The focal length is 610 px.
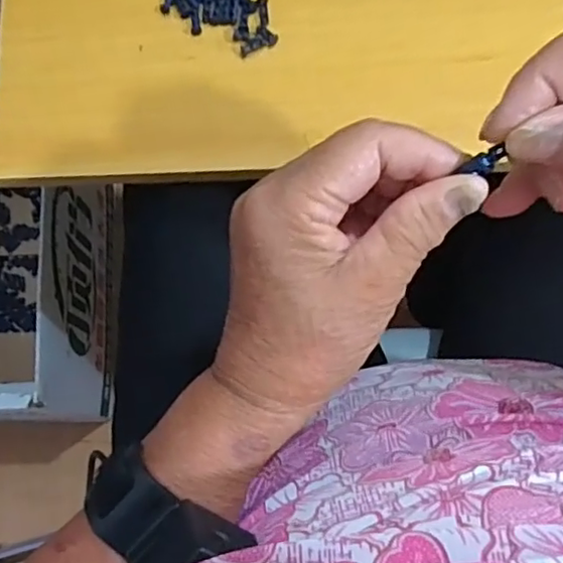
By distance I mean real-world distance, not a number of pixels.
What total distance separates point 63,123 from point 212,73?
105 mm

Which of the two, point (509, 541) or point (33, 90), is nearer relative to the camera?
point (509, 541)

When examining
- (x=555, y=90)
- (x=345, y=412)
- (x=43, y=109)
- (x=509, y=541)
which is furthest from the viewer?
(x=43, y=109)

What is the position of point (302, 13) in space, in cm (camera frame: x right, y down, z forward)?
(1.0, -16.9, 43.8)

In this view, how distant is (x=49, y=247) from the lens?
65.9 centimetres

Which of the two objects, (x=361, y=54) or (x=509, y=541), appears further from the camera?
(x=361, y=54)

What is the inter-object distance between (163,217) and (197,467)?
227 millimetres

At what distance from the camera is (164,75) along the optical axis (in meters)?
0.435

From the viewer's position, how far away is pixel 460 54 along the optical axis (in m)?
0.436

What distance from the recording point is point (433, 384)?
0.308 meters

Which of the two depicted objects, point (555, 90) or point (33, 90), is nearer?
point (555, 90)

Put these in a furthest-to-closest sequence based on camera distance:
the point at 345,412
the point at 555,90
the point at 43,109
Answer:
the point at 43,109
the point at 345,412
the point at 555,90

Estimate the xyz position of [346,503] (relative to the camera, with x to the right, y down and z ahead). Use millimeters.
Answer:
(26, 87, 236)

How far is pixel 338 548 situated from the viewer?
0.651ft

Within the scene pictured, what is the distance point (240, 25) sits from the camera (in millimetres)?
438

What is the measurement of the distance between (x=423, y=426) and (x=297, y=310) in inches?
3.66

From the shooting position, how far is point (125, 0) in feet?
1.472

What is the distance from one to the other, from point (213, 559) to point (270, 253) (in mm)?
112

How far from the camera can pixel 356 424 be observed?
295mm

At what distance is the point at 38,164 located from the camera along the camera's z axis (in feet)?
1.356

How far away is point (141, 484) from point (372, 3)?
34.6 centimetres

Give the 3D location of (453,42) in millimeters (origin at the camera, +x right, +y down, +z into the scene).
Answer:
(105, -146, 439)

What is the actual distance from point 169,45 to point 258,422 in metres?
0.297
